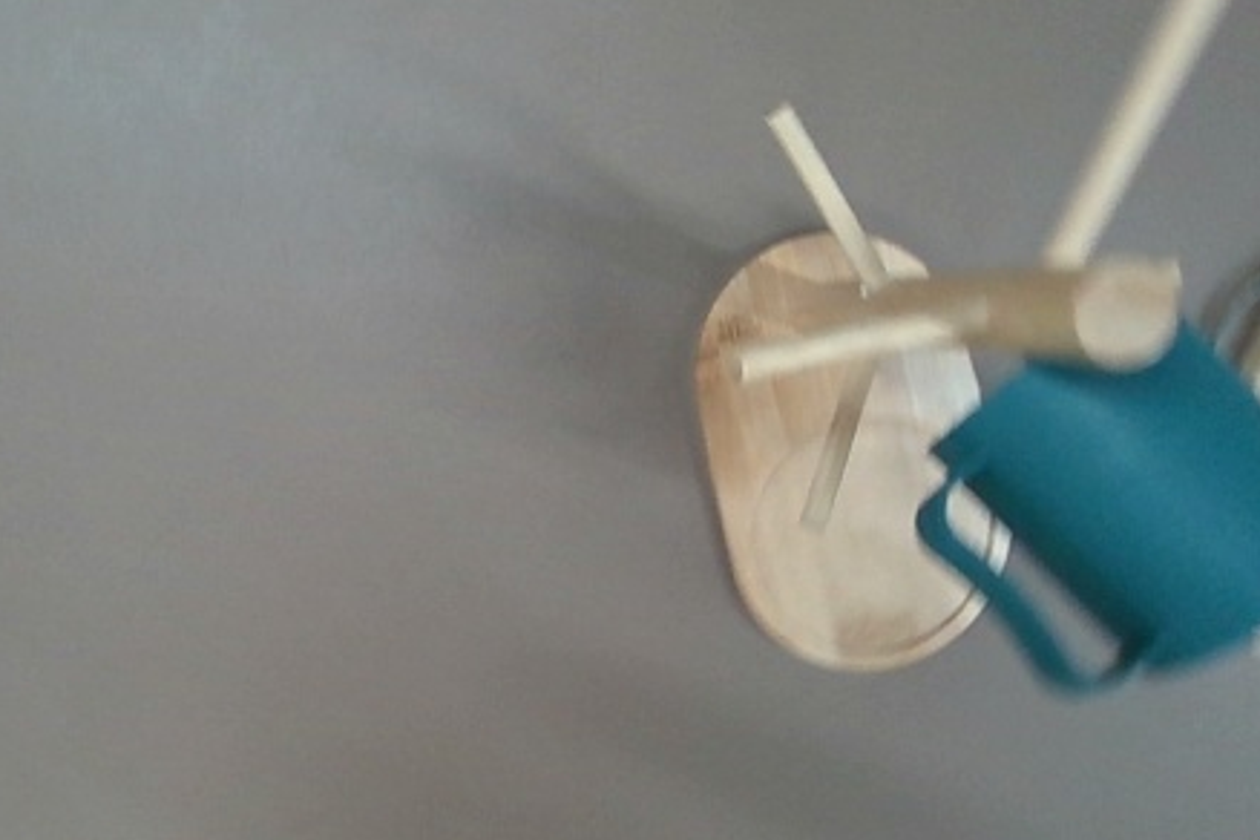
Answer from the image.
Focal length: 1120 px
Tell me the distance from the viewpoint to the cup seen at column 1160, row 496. 30.5 centimetres, roughly.
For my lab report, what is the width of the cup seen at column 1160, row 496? It's about 9.0 centimetres across.
